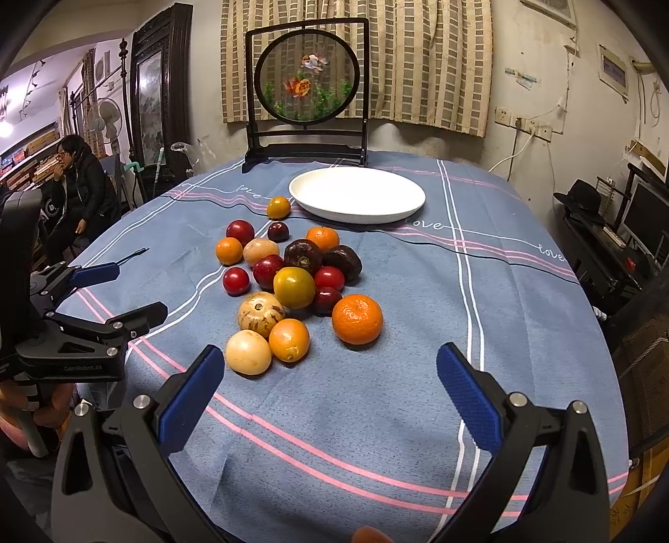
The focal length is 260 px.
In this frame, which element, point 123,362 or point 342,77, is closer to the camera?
point 123,362

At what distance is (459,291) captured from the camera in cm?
27.7

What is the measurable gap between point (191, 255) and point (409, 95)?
45.00 inches

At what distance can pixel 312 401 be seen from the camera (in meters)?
0.177

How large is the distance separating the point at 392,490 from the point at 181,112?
1999mm

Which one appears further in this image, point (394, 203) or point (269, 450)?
point (394, 203)

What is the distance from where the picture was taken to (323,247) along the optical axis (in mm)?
326

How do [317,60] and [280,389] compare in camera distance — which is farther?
[317,60]

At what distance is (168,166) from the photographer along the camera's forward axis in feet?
4.586

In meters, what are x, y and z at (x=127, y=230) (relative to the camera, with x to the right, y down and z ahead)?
(-0.434, -0.092, 0.415)

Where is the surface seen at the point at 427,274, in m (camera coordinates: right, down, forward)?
(0.117, 0.002, 0.300)

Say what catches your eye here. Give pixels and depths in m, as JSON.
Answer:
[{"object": "lone yellow fruit", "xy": [279, 207], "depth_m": 0.421}, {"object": "yellow-green fruit", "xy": [294, 287], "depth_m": 0.231}, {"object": "small orange", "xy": [289, 340], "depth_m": 0.201}, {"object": "blue striped tablecloth", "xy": [376, 417], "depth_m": 0.167}, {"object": "white plate", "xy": [357, 196], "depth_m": 0.496}, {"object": "large mandarin", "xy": [357, 319], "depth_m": 0.212}]

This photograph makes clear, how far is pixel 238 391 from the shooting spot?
0.183m

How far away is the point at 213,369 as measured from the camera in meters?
0.093

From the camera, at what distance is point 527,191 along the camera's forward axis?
1041mm

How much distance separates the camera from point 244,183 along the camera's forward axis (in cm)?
58.1

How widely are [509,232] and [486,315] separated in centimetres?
24.6

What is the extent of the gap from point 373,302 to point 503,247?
0.907 feet
